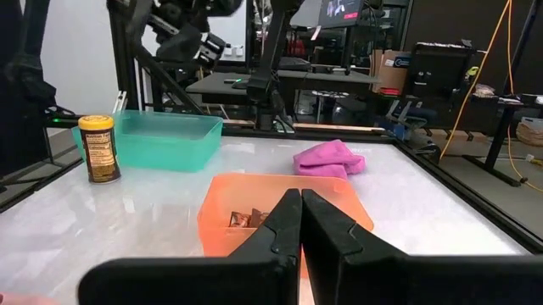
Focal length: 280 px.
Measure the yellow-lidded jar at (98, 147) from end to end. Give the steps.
Physical span ≈ 11.1 cm
Opposite edges: (95, 115), (103, 182)
Apparent span = √((103 - 95)² + (182 - 115)²) = 67 px
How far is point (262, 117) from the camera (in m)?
0.759
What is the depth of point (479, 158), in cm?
311.0
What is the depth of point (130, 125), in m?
0.641
